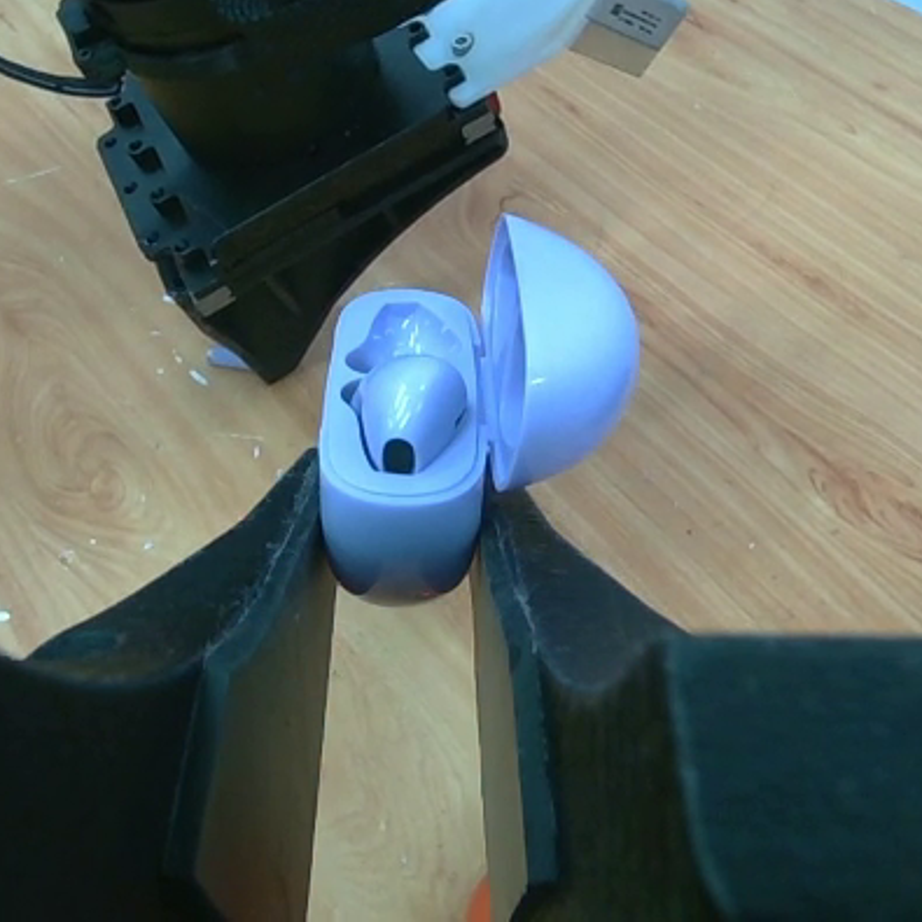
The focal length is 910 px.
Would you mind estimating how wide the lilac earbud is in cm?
around 1.4 centimetres
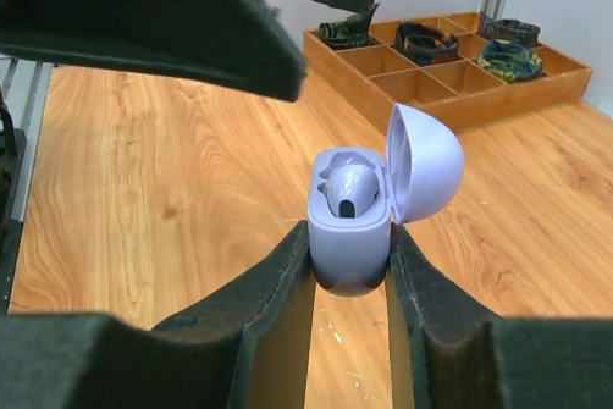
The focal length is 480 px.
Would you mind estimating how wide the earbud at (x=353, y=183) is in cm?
around 1.3 centimetres
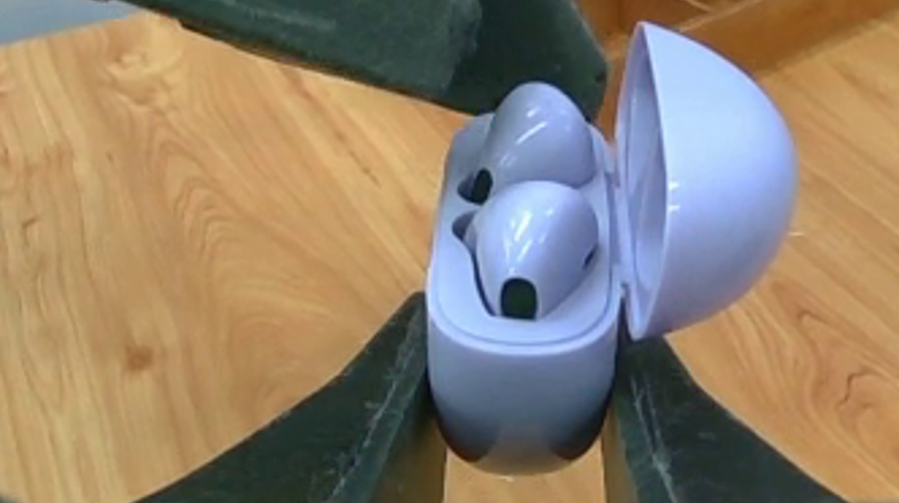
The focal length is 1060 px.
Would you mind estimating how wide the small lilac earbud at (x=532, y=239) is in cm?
around 1.3 centimetres
